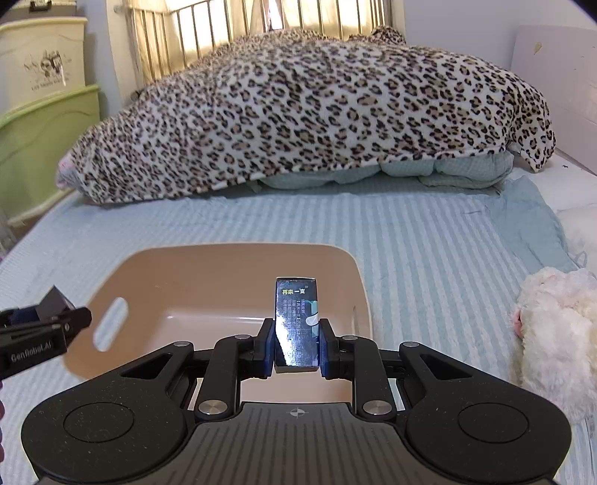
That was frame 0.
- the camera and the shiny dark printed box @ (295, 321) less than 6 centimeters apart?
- No
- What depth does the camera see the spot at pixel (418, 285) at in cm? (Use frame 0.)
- 38.9 centimeters
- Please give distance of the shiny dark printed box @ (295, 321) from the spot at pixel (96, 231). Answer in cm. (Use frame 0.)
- 74.9 centimeters
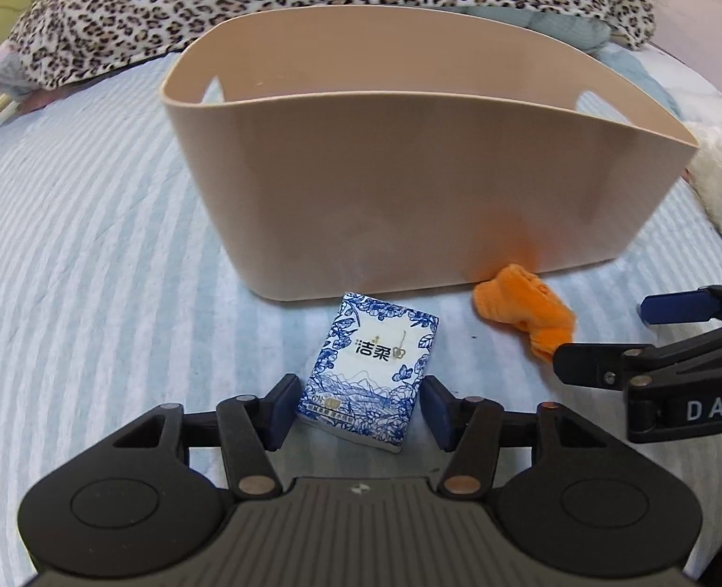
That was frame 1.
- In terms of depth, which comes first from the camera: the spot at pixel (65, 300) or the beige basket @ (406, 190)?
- The beige basket @ (406, 190)
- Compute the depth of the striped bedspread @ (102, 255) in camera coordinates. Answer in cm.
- 19.3 centimeters
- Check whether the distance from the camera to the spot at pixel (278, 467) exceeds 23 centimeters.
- No
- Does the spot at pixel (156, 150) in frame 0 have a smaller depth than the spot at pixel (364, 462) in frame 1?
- No
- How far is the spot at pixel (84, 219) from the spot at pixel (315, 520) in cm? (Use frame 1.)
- 28.6 centimeters
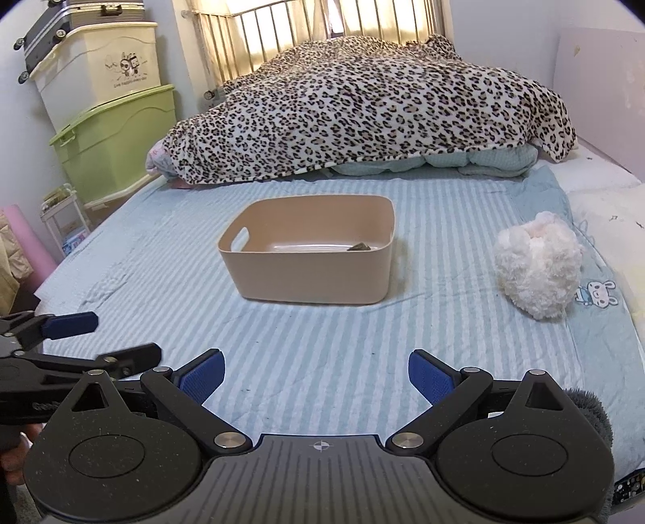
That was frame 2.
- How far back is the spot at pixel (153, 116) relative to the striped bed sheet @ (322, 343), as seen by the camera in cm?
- 77.6 centimeters
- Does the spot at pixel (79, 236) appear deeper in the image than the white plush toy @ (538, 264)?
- Yes
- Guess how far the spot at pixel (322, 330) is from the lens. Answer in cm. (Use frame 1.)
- 17.5 centimeters
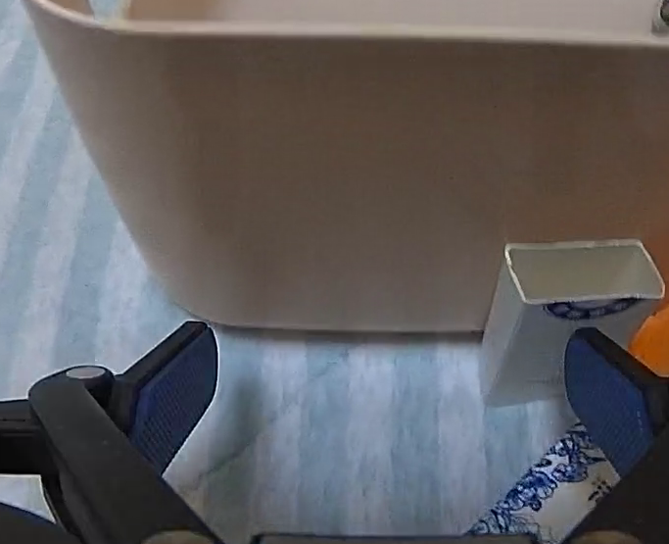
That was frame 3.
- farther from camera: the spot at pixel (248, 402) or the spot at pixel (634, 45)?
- The spot at pixel (248, 402)
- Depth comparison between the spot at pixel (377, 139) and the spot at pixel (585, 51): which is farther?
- The spot at pixel (377, 139)
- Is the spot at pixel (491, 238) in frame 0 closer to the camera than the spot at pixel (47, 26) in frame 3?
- No
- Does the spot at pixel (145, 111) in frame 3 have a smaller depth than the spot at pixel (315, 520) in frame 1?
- No
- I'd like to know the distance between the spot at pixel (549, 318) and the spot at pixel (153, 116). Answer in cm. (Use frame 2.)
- 177.9 centimeters
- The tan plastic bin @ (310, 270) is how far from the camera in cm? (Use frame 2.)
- 45.6 centimeters
